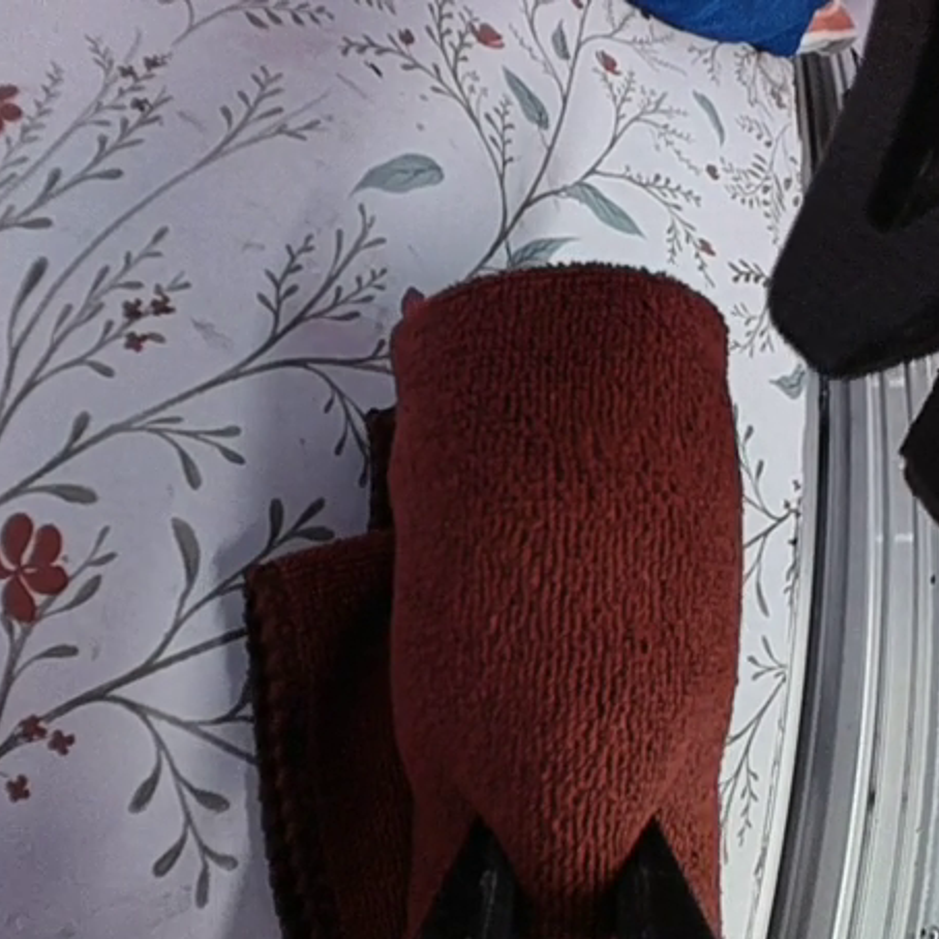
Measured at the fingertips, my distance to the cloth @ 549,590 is 4 cm.
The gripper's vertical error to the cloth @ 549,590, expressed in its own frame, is 4 cm up.
